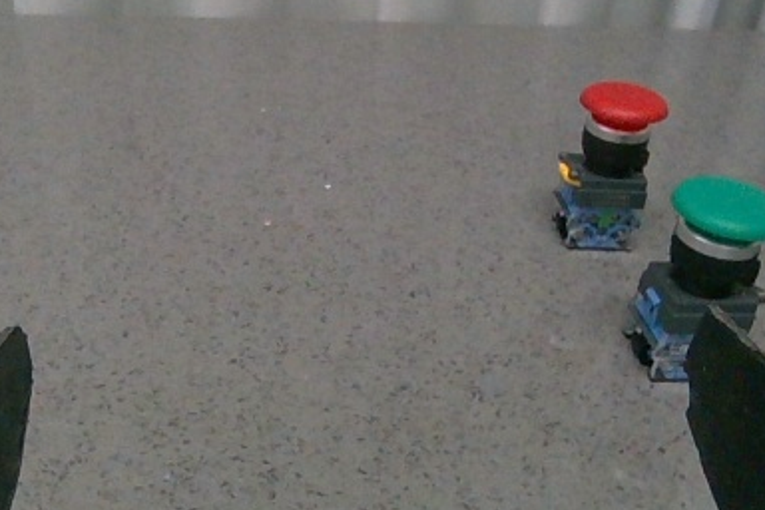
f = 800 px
<question>Which way is the red button at column 624, row 106 from the gripper, left or right?</question>
<answer>Should be right.</answer>
<question>Figure out whether the green-capped push-button at column 736, row 212 lies left or right of the hand.</question>
<answer>Looks like right.</answer>
<question>How much further along its pointing direction must the tool tip go to reach the level of the red button at column 624, row 106?</question>
<answer>Something like 9.6 in.</answer>
<question>Tool tip moves 2.9 in along its heading. Still short of the green-capped push-button at column 736, row 212 afterwards?</question>
<answer>yes</answer>
